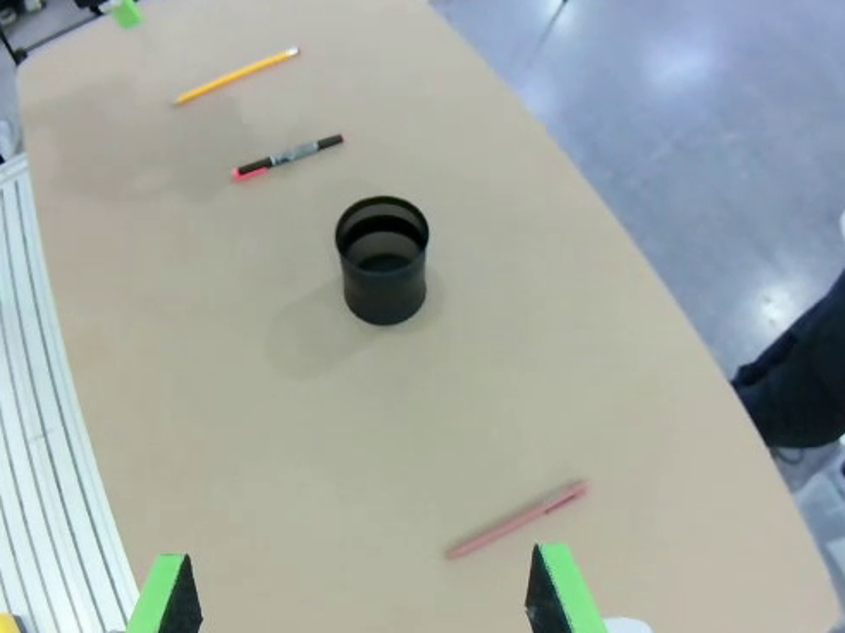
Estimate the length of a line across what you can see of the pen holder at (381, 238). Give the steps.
Actual size ≈ 12.1 cm
Opposite edges: (382, 196), (382, 324)
Apparent size = 324 - 196 = 128 px
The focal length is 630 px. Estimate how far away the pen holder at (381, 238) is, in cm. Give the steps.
Distance = focal length · actual size / apparent size = 630 · 12.1 / 128 = 59.6 cm
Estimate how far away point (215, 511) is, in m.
0.55
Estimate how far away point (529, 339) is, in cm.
58.8
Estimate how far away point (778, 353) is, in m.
1.16
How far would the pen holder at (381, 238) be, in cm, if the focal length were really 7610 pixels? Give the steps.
Distance = focal length · actual size / apparent size = 7610 · 12.1 / 128 = 719.4 cm
